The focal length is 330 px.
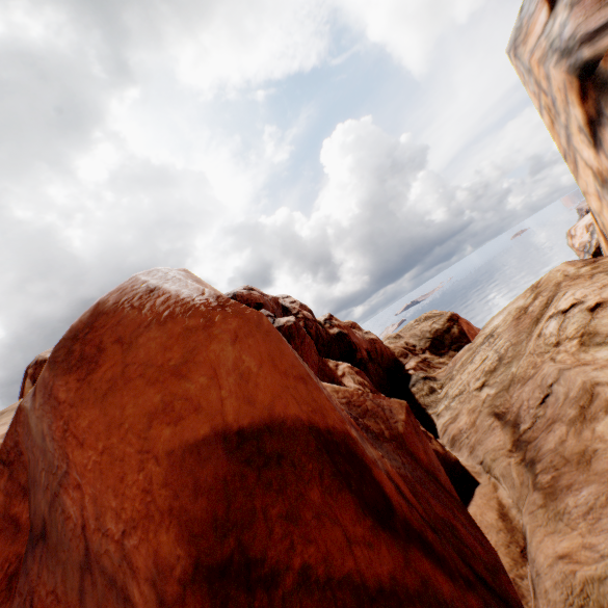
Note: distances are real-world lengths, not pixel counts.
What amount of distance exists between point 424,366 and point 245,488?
23.1 m

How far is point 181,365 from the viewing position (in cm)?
192

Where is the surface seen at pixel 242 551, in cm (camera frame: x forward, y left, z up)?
(137, 25, -101)

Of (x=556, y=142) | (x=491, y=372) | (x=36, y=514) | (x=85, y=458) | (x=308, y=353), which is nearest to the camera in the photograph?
(x=85, y=458)

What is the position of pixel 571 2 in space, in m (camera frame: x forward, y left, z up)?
(5.67, -4.66, 5.26)

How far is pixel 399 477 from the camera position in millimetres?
2051

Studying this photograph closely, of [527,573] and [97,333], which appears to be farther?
[527,573]

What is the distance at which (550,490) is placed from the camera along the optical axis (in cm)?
676

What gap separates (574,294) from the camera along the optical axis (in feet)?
37.8

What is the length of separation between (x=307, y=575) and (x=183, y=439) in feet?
2.63

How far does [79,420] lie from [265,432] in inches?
49.7

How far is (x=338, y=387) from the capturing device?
10.1ft

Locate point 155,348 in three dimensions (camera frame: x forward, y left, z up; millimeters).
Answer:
(2086, 921, -278)

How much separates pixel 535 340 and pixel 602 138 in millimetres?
8921

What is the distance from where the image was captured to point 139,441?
1751mm

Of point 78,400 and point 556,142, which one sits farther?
point 556,142

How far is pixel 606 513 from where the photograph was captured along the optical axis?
5269 millimetres

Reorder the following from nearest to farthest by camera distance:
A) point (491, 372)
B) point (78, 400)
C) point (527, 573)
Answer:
point (78, 400) < point (527, 573) < point (491, 372)

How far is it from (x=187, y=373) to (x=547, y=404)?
34.8 ft

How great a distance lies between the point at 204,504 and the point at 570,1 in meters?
9.09

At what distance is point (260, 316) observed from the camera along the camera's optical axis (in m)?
2.20

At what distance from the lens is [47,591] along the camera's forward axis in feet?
6.88
